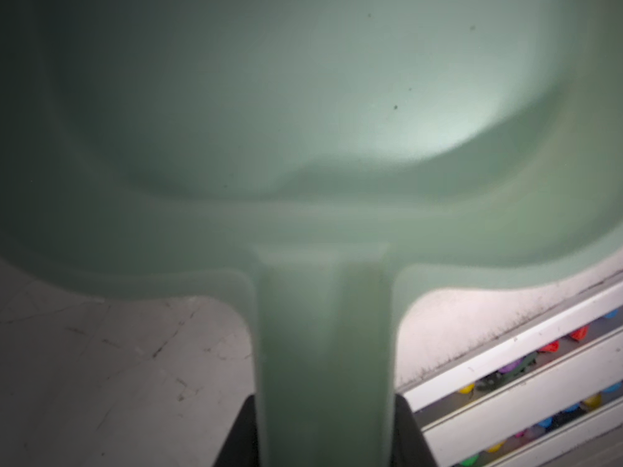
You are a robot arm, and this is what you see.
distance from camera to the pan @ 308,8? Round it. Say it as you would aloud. Four inches
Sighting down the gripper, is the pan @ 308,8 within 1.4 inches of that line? No
